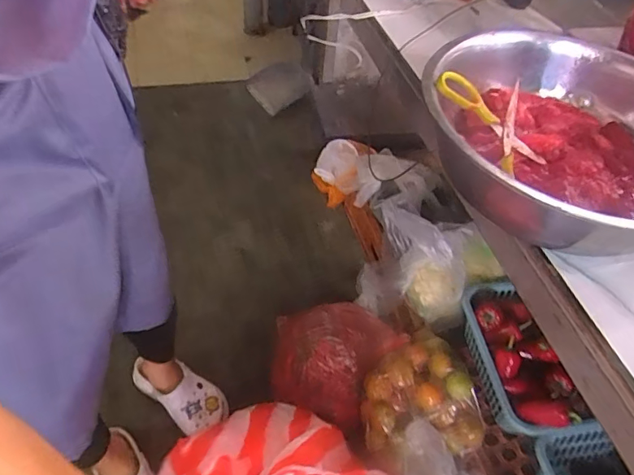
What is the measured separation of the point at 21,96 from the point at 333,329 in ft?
2.27

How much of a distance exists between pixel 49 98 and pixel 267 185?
1.13 m

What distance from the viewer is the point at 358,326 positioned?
0.98m

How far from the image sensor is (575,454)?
2.826 ft

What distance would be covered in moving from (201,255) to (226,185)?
305mm

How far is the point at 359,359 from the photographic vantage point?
0.94 metres

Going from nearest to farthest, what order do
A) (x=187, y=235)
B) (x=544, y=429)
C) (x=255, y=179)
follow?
(x=544, y=429) < (x=187, y=235) < (x=255, y=179)

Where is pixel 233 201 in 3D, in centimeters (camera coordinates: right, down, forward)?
(-26.0, -11.1, 146.6)

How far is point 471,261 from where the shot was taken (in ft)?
3.35

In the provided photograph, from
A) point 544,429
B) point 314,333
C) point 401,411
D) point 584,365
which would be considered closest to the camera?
point 584,365

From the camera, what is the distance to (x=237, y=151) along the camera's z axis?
5.440 ft

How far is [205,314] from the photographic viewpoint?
1.19 meters

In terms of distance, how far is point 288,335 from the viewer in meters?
1.00

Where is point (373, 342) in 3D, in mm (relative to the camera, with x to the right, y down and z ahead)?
(118, 221, 966)

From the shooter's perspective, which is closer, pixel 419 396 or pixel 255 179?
pixel 419 396

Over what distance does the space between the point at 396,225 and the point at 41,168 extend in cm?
70.7

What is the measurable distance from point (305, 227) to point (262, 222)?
13.2 cm

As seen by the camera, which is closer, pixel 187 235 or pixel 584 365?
pixel 584 365

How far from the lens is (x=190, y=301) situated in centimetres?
120.2

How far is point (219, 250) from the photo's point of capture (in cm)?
132.3

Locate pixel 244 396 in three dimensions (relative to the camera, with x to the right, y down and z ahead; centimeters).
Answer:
(-16.5, 36.3, 106.3)

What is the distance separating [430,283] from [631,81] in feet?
1.75

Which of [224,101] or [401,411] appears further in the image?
[224,101]
